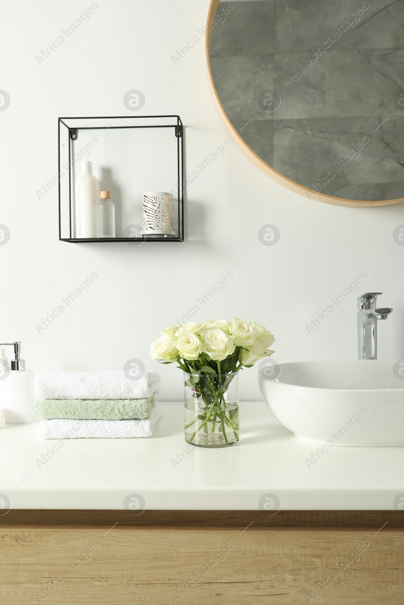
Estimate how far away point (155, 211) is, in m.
1.08
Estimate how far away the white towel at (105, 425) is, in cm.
87.6
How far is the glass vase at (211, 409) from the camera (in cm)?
83.6
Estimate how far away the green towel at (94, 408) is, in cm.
88.0
